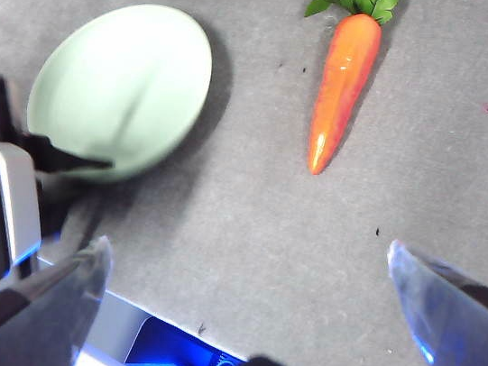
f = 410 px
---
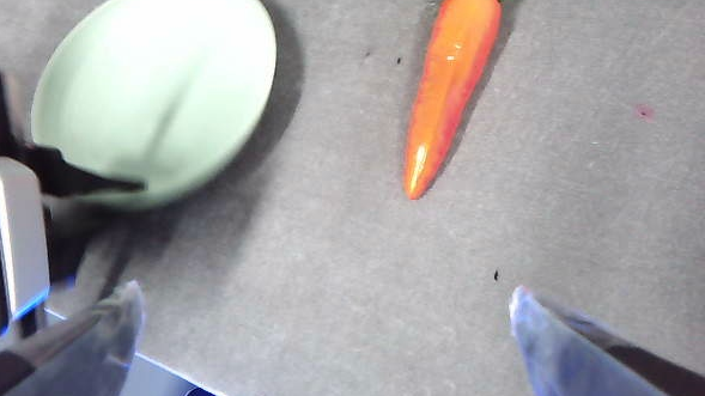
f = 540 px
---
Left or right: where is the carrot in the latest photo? right
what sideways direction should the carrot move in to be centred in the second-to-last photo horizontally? left
